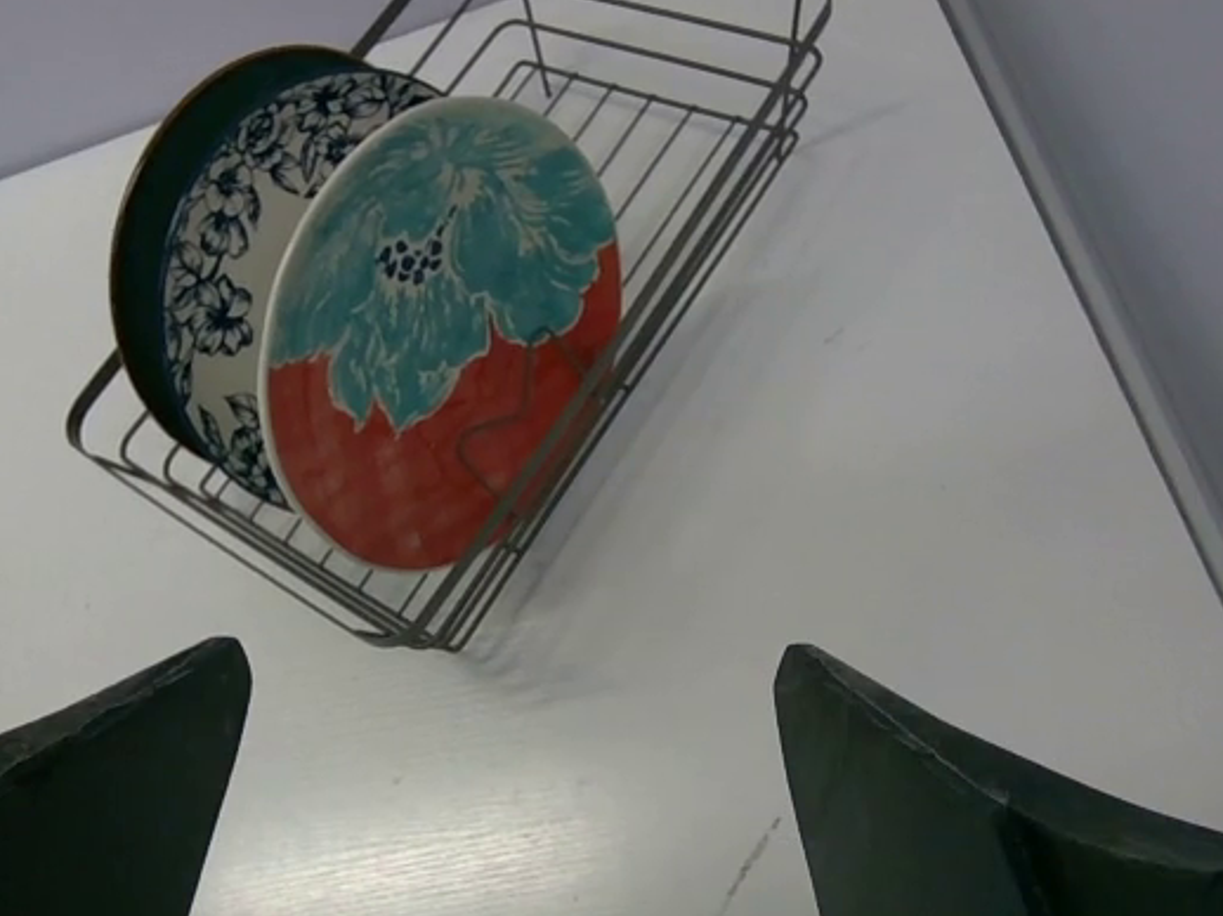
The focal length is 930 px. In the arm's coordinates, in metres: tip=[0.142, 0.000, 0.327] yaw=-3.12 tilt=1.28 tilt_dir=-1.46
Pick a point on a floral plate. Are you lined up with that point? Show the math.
Floral plate: pixel (445, 303)
Spot straight below the gripper: (726, 842)
Gap right in the image ≈ -0.096 m
Gap up in the image ≈ 0.226 m
Image right, in the arm's axes = (cos(yaw), sin(yaw)) = (cos(-3.12), sin(-3.12)) = (-1.000, -0.022)
Image up, in the arm's axes = (-sin(yaw), cos(yaw)) = (0.022, -1.000)
Move = gap right × image right + gap up × image up = -0.096 × (-1.000, -0.022) + 0.226 × (0.022, -1.000) = (0.101, -0.224) m
Target = tip + move = (0.142, 0.000) + (0.101, -0.224) = (0.243, -0.224) m
Distance to move = √(0.101² + (-0.224)²) = 0.246 m
Lined up (within 0.02 m)? 0.246 ≥ 0.02, so no
